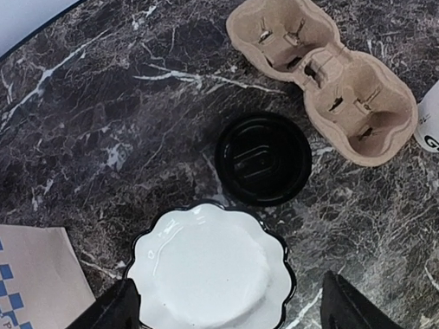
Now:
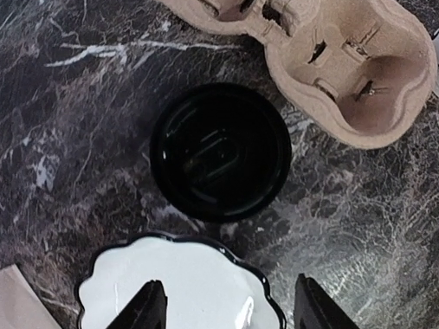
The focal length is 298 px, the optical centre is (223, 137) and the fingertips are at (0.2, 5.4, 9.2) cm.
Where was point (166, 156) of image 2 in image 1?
[226, 156]
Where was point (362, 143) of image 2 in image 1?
[360, 160]
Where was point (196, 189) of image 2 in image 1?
[239, 183]
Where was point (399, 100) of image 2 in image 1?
[388, 138]
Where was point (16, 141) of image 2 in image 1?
[95, 128]
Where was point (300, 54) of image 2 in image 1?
[325, 102]
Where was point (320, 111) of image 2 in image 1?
[335, 137]
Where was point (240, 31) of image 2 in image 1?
[289, 79]
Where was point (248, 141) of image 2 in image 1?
[282, 156]
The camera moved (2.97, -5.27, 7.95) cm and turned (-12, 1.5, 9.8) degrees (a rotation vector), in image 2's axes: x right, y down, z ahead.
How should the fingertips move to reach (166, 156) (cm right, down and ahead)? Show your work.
In image 1: (226, 156)
Lens distortion: small
With the camera's turn undone = (226, 156) rotated by (12, -1.5, -9.8) degrees = (216, 93)
Parallax in y = 93 - 156 = -63 px
Pixels from centre = 93 - 137 = -44 px
Depth = (focal length * move down - pixels from centre * move ahead) / parallax = (298 * (-5.27) - (-44) * 7.95) / (-63) = (-1570.46 - (-349.8)) / (-63) = -1220.66 / (-63) = 19.4 cm
Right of the camera = (x - centre x) * depth / focal length = (166 - 223) * 19.4 / 298 = -3.7 cm
Down from the camera = (y - centre y) * depth / focal length = (156 - 137) * 19.4 / 298 = 1.2 cm
Offset = (right, down, depth) - fingertips = (-3.7, 1.2, 19.4) - (0.2, 5.4, 9.2) = (-3.9, -4.2, 10.2) cm
If I closed now, would that point be between the fingertips? no
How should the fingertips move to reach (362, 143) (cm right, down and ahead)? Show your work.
In image 1: (360, 160)
Lens distortion: large, but it has little effect on this depth
With the camera's turn undone = (360, 160) rotated by (12, -1.5, -9.8) degrees = (349, 75)
Parallax in y = 75 - 143 = -68 px
Pixels from centre = 75 - 137 = -62 px
Depth = (focal length * move down - pixels from centre * move ahead) / parallax = (298 * (-5.27) - (-62) * 7.95) / (-68) = (-1570.46 - (-492.9)) / (-68) = -1077.56 / (-68) = 15.8 cm
Right of the camera: about 7.9 cm
Down from the camera: about 0.4 cm
Offset = (right, down, depth) - fingertips = (7.9, 0.4, 15.8) - (0.2, 5.4, 9.2) = (7.7, -5.0, 6.6) cm
If I closed now, would that point be between the fingertips? no
